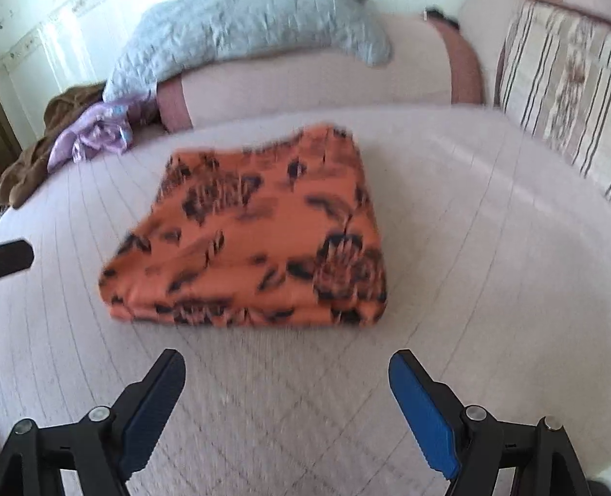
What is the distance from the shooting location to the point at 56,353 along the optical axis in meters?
0.231

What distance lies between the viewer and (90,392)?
200mm

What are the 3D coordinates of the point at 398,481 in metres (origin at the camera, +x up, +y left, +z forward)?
(-0.150, -0.066, 0.147)

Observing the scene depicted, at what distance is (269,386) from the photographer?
0.209 meters

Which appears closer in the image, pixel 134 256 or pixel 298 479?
pixel 298 479

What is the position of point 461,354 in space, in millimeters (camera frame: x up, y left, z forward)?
(-83, -127, 209)

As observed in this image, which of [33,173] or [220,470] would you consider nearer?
[220,470]

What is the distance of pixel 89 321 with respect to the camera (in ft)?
0.861

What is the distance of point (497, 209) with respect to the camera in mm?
331

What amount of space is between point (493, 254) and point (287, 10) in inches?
24.24

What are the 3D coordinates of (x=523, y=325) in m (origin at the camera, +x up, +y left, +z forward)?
(-0.065, -0.200, 0.214)

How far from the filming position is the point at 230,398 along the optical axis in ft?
0.668

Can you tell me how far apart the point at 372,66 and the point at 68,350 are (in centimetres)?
78.5

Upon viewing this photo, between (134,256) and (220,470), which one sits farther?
(134,256)

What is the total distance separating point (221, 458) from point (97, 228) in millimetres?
404

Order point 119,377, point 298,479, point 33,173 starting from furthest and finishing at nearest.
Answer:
point 33,173
point 119,377
point 298,479

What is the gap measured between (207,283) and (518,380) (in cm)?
26.6

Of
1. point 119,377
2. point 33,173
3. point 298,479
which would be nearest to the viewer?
point 298,479

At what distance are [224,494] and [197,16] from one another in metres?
0.832

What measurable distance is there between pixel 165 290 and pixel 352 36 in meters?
0.666

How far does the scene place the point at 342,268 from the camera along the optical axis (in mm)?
228

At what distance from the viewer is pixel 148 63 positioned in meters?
0.573

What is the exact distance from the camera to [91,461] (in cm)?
4.0
